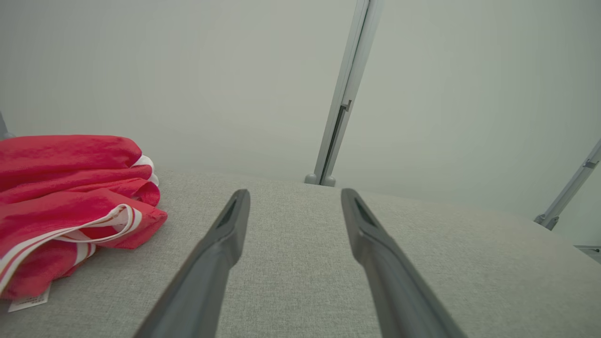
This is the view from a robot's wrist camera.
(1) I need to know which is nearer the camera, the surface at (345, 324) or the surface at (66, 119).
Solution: Should be the surface at (345, 324).
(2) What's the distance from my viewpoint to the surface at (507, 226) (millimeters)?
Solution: Around 476mm.
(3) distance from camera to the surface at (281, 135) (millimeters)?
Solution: It's roughly 743mm from the lens.
